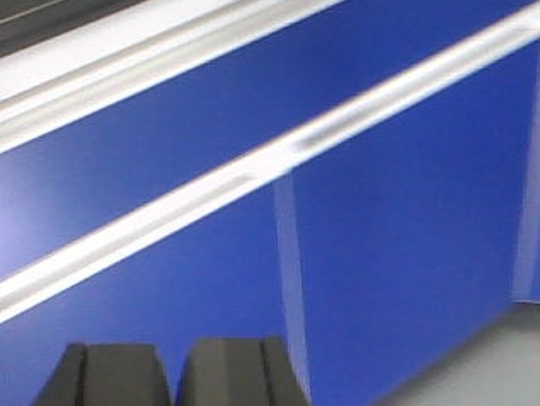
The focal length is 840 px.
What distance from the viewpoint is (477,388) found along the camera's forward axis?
4.285 ft

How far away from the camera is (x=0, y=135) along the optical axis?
0.58m

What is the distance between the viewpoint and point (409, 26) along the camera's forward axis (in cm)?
81.2

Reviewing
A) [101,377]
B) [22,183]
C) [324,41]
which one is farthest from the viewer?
[324,41]

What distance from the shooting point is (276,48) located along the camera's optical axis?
713 millimetres

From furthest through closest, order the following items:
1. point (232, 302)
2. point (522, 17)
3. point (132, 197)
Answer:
1. point (522, 17)
2. point (232, 302)
3. point (132, 197)

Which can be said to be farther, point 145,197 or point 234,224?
point 234,224

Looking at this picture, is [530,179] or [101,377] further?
[530,179]

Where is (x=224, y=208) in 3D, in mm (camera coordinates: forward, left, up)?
(758, 41, -6)

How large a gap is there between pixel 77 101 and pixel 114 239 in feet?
0.44

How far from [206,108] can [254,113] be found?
0.180ft

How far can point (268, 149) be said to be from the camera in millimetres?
759

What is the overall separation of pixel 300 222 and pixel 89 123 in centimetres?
28.3

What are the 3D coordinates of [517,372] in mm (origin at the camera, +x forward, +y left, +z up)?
(1319, -365, -253)

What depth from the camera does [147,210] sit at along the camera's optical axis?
69.7cm

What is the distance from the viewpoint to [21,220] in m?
0.62

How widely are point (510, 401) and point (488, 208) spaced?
1.197 ft

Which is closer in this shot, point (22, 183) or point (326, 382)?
point (22, 183)

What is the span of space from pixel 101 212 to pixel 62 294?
0.08m

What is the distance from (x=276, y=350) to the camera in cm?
11.9

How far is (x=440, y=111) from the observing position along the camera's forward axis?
35.66 inches

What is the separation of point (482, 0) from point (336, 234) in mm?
275

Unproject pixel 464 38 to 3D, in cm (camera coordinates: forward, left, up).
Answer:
(87.4, -19.4, 16.6)
